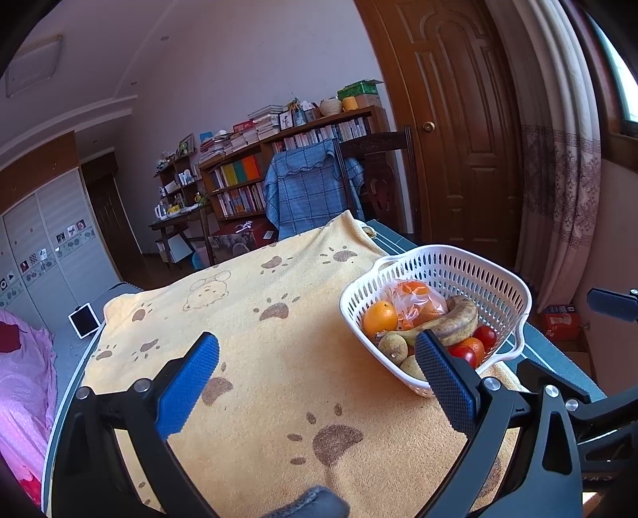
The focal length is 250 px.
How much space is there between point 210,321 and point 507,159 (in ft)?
5.269

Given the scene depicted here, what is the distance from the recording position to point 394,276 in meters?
0.278

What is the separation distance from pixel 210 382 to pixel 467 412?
0.290 m

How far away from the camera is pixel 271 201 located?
147.1 cm

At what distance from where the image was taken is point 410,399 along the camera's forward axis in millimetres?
191

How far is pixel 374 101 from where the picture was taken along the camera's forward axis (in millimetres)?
1143

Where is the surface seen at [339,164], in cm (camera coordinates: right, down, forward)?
(11.6, -50.2, 118.3)

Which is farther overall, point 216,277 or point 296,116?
point 296,116

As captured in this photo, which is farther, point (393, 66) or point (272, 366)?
point (393, 66)

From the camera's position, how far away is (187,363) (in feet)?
0.266

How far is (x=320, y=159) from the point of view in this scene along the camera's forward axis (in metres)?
1.214

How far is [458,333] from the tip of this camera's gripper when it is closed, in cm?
13.0

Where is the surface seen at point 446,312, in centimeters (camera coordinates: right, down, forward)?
(13.1, 5.0, 22.1)

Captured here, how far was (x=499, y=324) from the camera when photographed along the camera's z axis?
0.202m

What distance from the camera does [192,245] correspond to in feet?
9.821

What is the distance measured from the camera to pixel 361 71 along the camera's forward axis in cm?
116.6

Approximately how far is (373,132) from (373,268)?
1218 millimetres

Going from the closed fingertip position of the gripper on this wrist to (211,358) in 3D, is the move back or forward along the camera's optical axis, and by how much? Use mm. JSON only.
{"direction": "back", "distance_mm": 30}

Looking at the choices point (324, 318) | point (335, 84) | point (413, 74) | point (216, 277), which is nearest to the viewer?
point (324, 318)

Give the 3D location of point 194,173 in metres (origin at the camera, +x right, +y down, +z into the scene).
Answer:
(-1.305, -0.950, 2.267)

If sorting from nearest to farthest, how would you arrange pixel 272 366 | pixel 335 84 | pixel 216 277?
pixel 272 366 → pixel 216 277 → pixel 335 84

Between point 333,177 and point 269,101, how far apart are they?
0.932 meters

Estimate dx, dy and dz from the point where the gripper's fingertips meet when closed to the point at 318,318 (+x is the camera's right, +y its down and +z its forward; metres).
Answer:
(0.003, 0.040, 0.190)

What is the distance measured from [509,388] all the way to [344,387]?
0.556 feet

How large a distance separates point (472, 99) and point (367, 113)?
651 mm

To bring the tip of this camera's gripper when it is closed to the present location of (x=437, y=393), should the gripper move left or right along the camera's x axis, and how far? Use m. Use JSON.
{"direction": "right", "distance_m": 0.048}

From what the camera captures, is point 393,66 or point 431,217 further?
point 431,217
